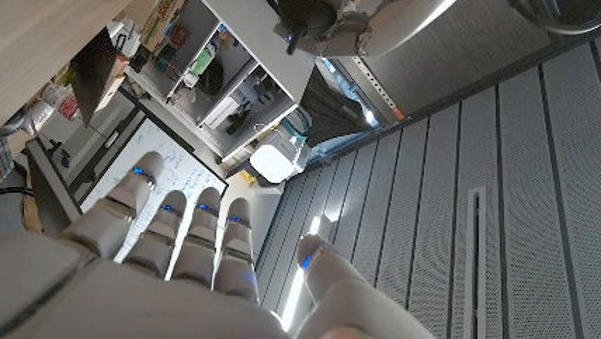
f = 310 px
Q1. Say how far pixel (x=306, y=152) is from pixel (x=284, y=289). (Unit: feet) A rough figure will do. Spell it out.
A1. Four feet.

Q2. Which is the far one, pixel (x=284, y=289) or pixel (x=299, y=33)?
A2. Pixel (x=284, y=289).

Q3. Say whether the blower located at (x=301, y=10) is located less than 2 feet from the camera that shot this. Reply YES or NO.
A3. YES.

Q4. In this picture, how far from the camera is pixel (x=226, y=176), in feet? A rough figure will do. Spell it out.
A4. Nine feet.

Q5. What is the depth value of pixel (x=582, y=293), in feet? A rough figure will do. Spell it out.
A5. Four feet.

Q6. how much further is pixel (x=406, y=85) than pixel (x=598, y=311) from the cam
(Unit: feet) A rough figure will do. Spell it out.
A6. Four feet.

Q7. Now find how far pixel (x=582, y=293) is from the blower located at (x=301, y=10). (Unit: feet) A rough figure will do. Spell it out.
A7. Five feet.

